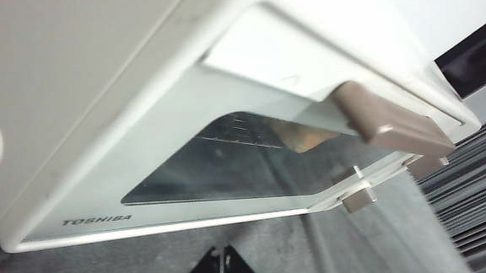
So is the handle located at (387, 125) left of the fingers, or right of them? right
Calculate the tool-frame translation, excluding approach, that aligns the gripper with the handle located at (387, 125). 6.6 cm right, 3.3 cm up
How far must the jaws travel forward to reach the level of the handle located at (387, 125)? about 3.5 cm
